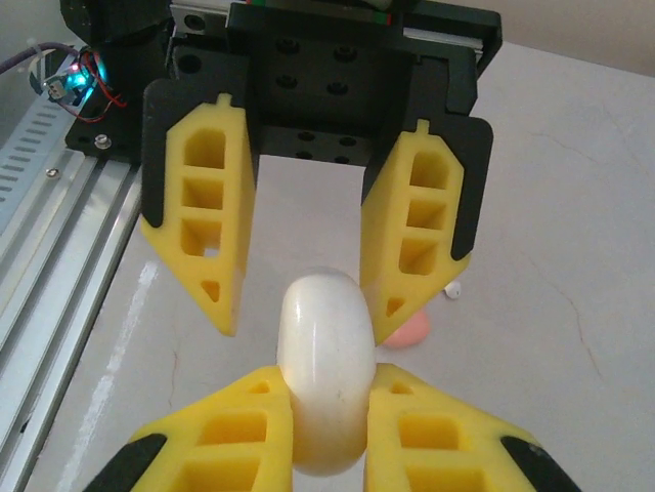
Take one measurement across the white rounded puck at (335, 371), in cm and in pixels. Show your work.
Real size ≈ 1.9 cm
Opposite edges: (281, 371), (375, 371)
Apparent size = 375 - 281 = 94 px
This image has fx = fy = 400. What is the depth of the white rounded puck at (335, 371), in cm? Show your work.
Depth = focal length * real size / apparent size = 400 * 1.9 / 94 = 8.1 cm
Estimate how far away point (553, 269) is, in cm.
39.6
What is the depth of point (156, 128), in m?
0.103
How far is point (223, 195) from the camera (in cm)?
10.6
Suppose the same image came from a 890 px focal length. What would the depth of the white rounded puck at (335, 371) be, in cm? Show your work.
Depth = focal length * real size / apparent size = 890 * 1.9 / 94 = 18.0 cm
